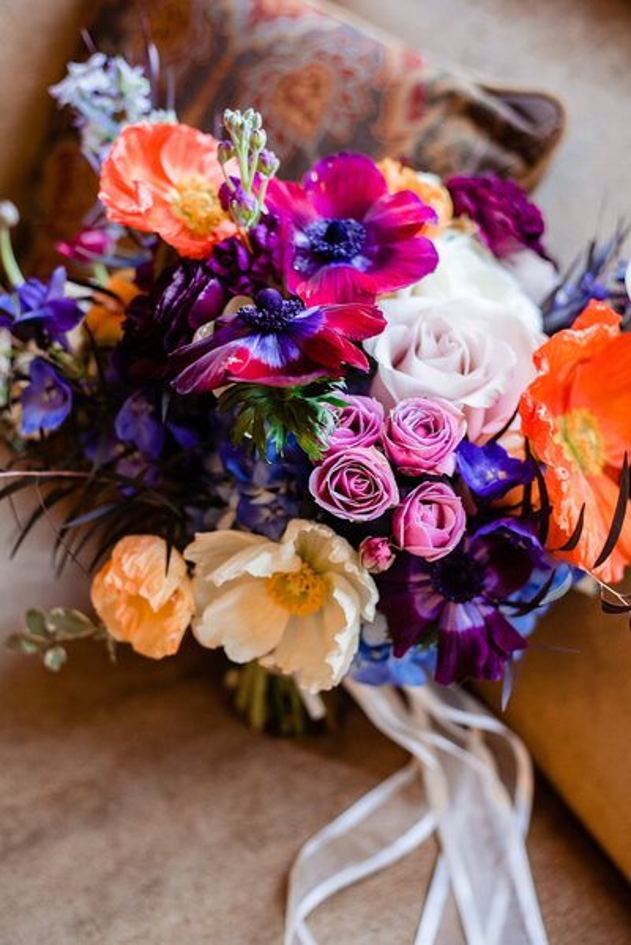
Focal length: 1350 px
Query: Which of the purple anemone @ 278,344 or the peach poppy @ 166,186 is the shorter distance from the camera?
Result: the purple anemone
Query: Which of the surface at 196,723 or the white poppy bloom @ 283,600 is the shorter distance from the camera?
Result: the white poppy bloom @ 283,600
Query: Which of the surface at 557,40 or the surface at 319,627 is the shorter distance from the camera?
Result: the surface at 319,627
